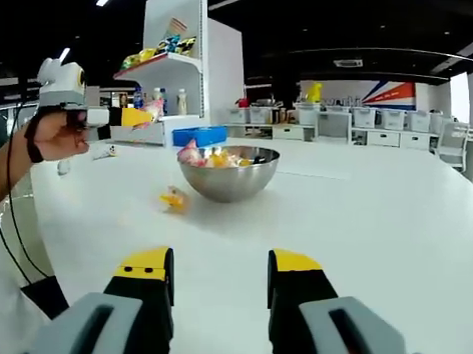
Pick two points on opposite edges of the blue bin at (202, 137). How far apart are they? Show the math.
Physical size ~ 31.9 cm
Edges: (171, 138), (226, 136)
Size in the image = sqrt((226 - 171)**2 + (138 - 136)**2) = 55 px
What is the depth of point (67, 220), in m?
0.300
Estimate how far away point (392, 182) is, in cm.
41.6
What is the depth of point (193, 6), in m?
1.270
